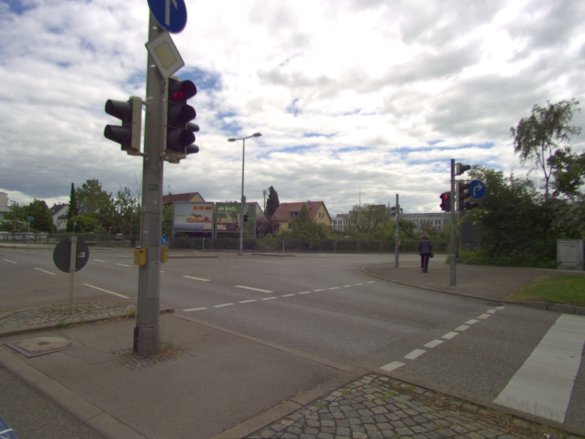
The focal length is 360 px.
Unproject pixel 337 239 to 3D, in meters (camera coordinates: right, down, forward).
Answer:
(4.30, 1.88, 36.28)

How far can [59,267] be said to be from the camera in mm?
12866

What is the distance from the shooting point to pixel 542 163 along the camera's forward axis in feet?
54.3

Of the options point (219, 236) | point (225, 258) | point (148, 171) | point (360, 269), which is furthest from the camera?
point (219, 236)

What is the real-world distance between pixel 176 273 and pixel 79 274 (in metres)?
2.93

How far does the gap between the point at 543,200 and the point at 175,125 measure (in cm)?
1635

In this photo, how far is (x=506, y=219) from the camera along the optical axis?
16.4 m

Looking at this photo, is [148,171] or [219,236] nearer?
[148,171]

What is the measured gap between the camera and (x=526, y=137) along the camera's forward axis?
640 inches

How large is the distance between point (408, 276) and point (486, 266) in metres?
3.98

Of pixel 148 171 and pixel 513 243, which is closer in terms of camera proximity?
pixel 148 171

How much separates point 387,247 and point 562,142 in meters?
22.4

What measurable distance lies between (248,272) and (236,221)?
22.5m

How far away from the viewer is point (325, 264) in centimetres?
1737

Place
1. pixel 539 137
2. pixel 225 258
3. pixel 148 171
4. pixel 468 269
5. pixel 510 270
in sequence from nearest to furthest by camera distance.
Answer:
1. pixel 148 171
2. pixel 510 270
3. pixel 468 269
4. pixel 539 137
5. pixel 225 258

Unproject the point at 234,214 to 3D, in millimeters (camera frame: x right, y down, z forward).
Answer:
(-5675, -438, 34807)

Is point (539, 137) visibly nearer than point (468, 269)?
No

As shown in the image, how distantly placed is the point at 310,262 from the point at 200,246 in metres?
17.5

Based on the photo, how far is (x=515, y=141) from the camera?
17.7 meters

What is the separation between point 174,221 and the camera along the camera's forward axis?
33561 mm

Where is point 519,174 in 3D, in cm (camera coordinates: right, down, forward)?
(968, -186, 1644)

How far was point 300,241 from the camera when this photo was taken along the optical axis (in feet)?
117

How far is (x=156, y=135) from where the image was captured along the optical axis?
413 centimetres
